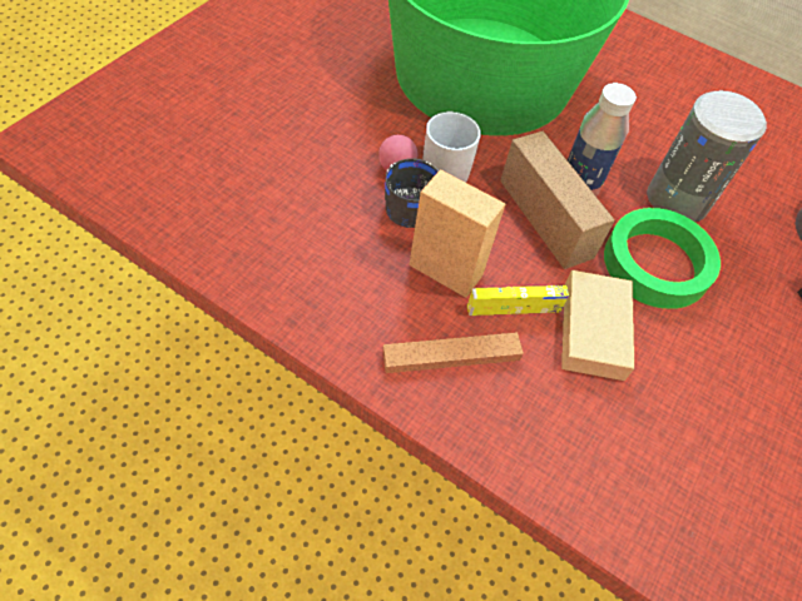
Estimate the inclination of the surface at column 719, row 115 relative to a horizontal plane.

0°.

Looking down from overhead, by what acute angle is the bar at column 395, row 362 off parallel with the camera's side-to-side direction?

9°.

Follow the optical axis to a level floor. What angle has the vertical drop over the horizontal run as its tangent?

56°.

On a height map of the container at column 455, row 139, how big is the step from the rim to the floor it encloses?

2.4 in.

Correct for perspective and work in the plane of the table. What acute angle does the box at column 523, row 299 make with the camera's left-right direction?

5°.

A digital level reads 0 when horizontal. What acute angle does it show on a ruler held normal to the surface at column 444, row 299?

90°.

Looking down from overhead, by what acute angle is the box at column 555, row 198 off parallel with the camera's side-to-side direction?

64°.

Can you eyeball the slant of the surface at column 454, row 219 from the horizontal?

90°.

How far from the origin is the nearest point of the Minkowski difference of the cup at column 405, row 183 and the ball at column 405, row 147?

0.4 in.

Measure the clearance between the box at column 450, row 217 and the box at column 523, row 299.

0.3 in.

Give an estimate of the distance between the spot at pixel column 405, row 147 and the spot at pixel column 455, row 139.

2.3 in.

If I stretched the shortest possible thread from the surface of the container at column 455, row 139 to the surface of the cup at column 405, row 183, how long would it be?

0.3 in.

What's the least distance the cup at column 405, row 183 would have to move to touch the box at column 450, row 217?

0.8 in.

